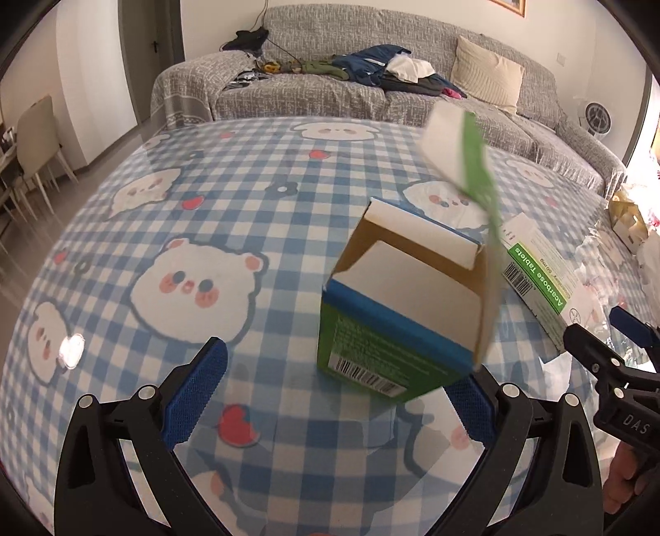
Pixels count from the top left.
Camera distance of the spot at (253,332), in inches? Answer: Roughly 5.4 inches from the viewpoint.
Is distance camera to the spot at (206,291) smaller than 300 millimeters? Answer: yep
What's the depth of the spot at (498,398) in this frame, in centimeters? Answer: I'd estimate 6.1 centimeters.
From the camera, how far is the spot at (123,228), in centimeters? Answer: Somewhere near 18.8 centimeters.
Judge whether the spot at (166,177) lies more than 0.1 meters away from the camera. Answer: yep
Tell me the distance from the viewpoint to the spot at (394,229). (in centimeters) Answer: The camera is 7.5 centimeters from the spot at (394,229).
